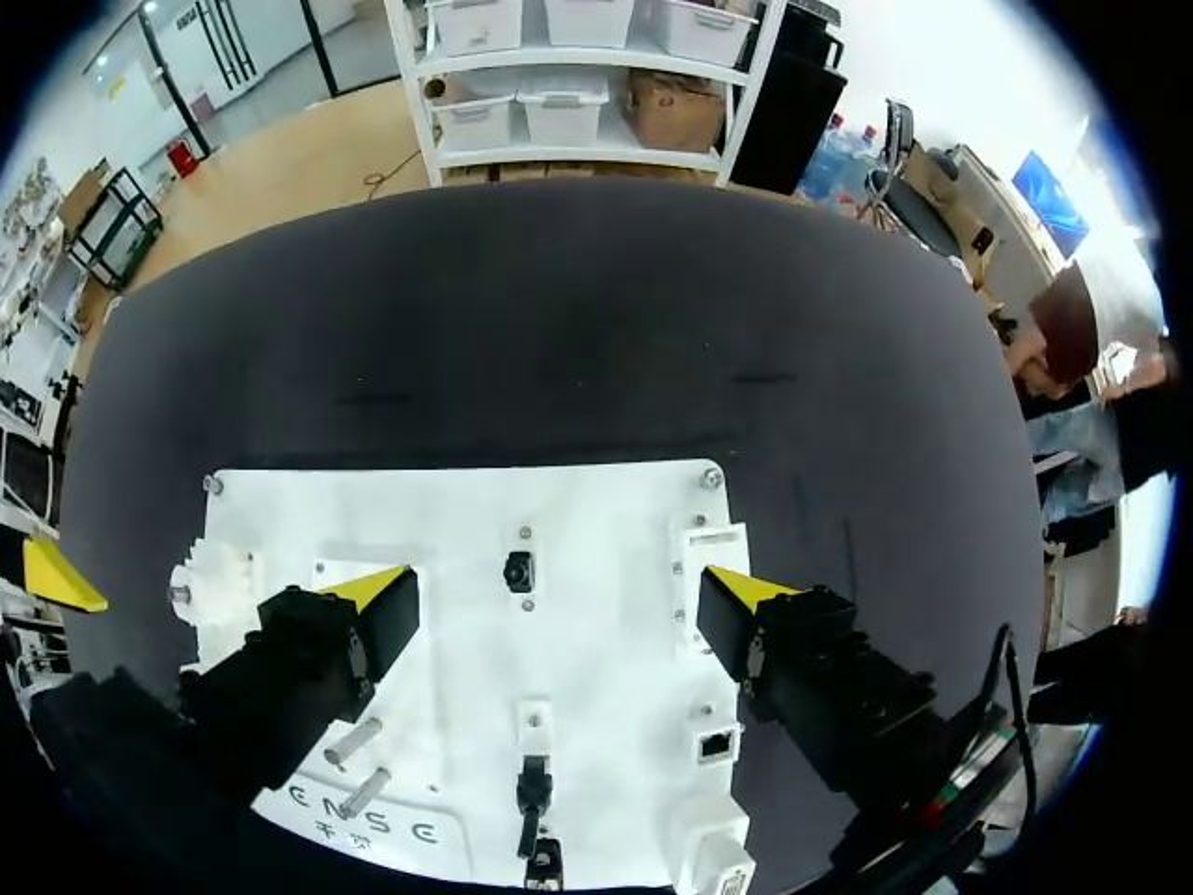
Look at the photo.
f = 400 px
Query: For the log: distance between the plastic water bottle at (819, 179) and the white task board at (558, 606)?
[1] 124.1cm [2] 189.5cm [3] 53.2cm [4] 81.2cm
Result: 2
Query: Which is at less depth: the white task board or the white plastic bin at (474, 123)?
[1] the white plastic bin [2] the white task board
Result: 2
